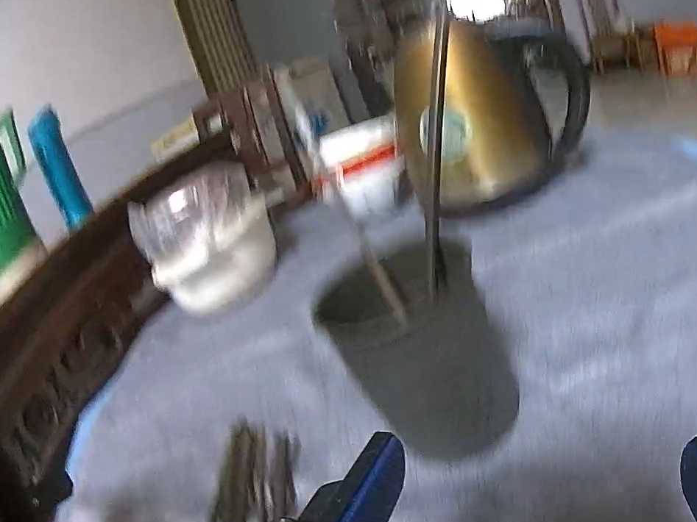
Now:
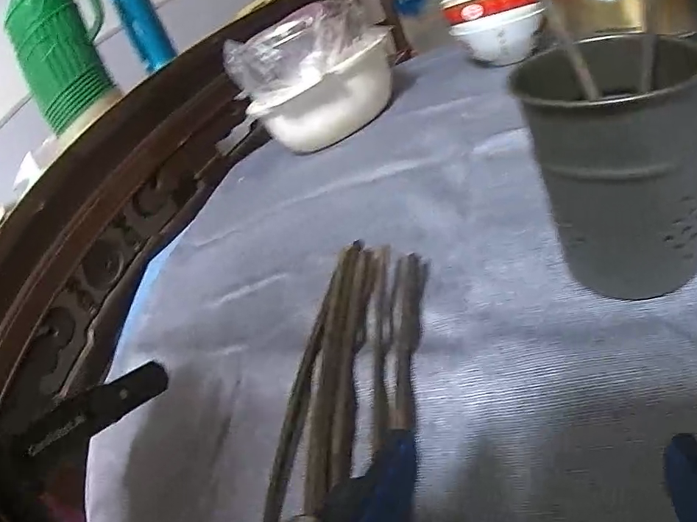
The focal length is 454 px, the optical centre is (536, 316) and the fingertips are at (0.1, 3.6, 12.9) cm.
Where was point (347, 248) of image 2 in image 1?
[235, 425]
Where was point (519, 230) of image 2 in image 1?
[368, 406]
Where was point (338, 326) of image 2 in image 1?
[233, 496]
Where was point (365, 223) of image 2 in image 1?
[253, 395]
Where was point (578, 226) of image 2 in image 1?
[390, 415]
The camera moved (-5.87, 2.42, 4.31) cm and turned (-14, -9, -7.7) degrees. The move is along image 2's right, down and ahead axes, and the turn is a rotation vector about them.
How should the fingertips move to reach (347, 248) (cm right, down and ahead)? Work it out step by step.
Match in image 1: (235, 425)
Lens distortion: too large to triangulate
Estimated depth ≈ 26.4 cm
Right of the camera ≈ -11.8 cm
Down from the camera ≈ -4.2 cm
From the fingertips = (right, down, depth) - fingertips = (-11.8, -4.2, 26.4) - (0.1, 3.6, 12.9) = (-11.9, -7.8, 13.5) cm
Would the fingertips close on that exact spot? no
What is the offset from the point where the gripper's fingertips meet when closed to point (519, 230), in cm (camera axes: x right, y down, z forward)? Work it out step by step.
Match in image 1: (368, 406)
Lens distortion: too large to triangulate
Estimated depth ≈ 25.9 cm
Right of the camera = (x - centre x) × depth / focal length = (519 - 536) × 25.9 / 454 = -1.0 cm
Down from the camera = (y - centre y) × depth / focal length = (230 - 316) × 25.9 / 454 = -4.9 cm
From the fingertips = (right, down, depth) - fingertips = (-1.0, -4.9, 25.9) - (0.1, 3.6, 12.9) = (-1.1, -8.5, 13.0) cm
Would the fingertips close on that exact spot? no
